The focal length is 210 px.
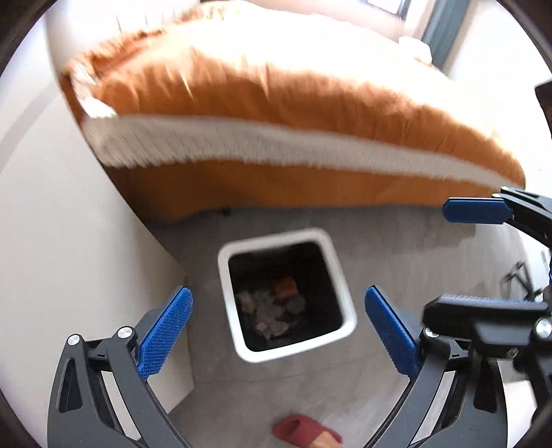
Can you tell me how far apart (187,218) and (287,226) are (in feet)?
1.16

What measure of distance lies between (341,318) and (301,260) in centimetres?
18.7

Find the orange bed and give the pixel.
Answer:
[276,90]

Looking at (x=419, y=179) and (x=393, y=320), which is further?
(x=419, y=179)

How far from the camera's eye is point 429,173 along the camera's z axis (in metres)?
0.46

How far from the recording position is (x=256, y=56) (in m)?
0.30

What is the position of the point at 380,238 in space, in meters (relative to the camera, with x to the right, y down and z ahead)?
(0.405, 0.032, 0.755)

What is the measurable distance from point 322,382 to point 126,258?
0.61 metres

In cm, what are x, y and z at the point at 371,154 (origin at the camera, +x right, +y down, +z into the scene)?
(20.4, -16.1, 40.1)

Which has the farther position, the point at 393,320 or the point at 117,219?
the point at 117,219

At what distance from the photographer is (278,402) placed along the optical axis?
1.545 feet

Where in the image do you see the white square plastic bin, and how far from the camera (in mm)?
(340, 276), 364 mm

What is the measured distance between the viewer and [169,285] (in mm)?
401

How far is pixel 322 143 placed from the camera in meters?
0.36

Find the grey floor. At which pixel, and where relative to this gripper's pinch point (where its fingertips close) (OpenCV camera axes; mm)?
(304, 386), offset (85, 429, 371)

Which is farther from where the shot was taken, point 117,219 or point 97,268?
point 117,219

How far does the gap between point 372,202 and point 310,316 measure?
39.7 cm

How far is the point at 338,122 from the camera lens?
13.13 inches

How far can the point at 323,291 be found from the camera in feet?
1.38

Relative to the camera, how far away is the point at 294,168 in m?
0.42
